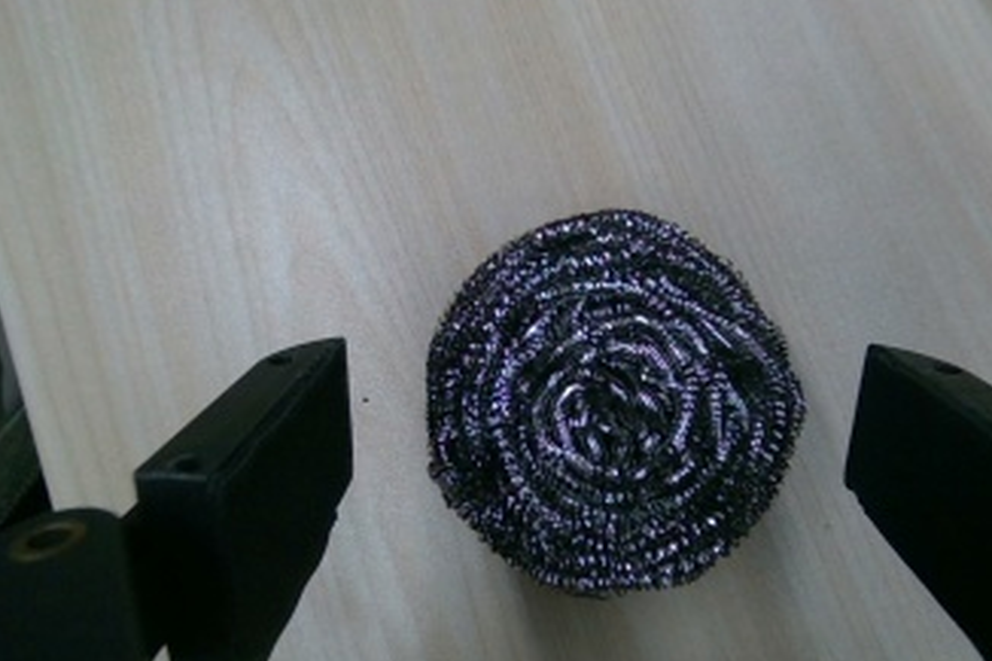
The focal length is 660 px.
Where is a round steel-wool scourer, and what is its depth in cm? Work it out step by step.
Pixel: (619, 400)
Edge pixels: (476, 272), (740, 537)
Apparent size = sqrt((740 - 476)**2 + (537 - 272)**2) = 374 px
Physical size ~ 5.8 cm
Distance from the camera = focal length * physical size / apparent size = 660 * 5.8 / 374 = 10.2 cm
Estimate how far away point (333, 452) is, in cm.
9.0
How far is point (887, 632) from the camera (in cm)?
12.6
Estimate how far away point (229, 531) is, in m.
0.064
